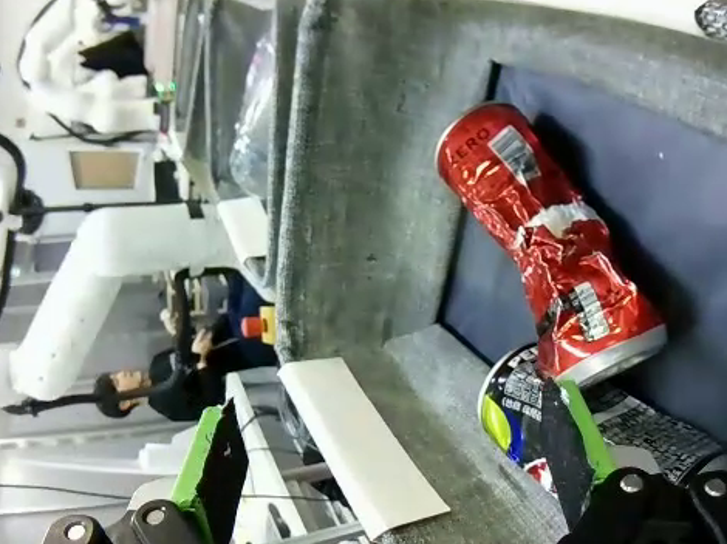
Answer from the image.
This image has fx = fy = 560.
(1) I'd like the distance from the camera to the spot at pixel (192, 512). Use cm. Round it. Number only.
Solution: 10
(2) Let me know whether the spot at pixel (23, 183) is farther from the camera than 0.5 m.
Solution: Yep
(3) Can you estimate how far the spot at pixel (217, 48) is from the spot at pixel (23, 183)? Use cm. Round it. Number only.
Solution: 60
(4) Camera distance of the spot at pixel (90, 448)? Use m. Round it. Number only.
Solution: 3.13
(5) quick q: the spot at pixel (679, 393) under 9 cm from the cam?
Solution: Nope
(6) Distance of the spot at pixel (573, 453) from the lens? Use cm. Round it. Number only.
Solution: 12
